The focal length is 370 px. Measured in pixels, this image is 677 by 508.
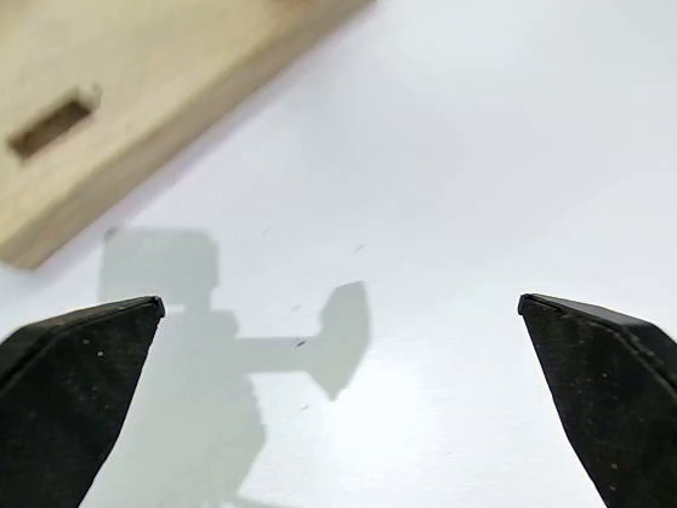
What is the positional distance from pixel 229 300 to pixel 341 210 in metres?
0.071

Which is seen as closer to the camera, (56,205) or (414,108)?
(56,205)

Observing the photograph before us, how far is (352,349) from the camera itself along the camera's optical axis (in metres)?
0.172

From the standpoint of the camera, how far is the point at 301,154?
192mm

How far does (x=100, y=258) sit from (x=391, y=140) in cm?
15.2

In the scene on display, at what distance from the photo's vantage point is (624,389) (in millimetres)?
63

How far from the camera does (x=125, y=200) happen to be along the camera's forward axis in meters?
0.170

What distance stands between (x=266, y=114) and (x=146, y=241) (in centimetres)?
8.6

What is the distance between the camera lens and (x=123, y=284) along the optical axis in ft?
0.529

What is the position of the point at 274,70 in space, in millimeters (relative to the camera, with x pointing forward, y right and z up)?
(201, -33, 95)

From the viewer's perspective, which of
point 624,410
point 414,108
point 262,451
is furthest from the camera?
point 414,108

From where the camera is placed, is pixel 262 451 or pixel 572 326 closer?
pixel 572 326

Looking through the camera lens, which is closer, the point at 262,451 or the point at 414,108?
the point at 262,451

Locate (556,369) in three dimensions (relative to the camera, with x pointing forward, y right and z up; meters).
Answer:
(0.084, 0.050, -0.026)

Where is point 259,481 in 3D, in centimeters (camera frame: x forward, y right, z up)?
(15.1, -3.4, -9.9)

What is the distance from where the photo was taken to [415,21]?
0.725 ft

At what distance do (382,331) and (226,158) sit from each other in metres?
0.114

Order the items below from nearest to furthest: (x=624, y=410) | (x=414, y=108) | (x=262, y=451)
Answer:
(x=624, y=410), (x=262, y=451), (x=414, y=108)

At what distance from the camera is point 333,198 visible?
0.622 ft

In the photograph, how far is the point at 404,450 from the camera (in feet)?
0.535

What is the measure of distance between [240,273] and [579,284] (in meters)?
0.174

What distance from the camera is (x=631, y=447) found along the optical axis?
6.2 cm

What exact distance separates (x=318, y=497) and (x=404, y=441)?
0.046 meters
